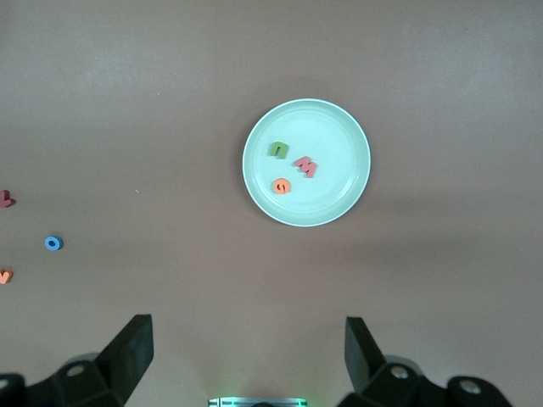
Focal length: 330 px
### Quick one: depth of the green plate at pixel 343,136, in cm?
It's roughly 51.2 cm from the lens.

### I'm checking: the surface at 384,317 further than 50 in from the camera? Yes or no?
no

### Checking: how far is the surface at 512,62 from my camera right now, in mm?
It's about 497 mm away.

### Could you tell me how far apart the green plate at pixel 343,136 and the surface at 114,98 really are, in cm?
35.8 cm or so.

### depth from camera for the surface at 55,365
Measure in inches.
24.6 in from the camera.

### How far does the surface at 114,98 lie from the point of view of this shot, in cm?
Close to 50.3 cm.

